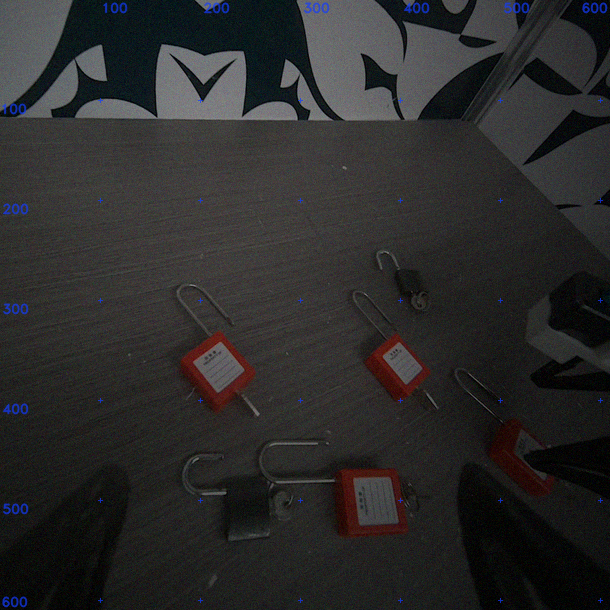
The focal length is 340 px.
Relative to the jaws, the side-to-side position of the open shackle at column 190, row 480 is 2.6 inches left.
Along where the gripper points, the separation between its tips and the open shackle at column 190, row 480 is 3.8 inches.
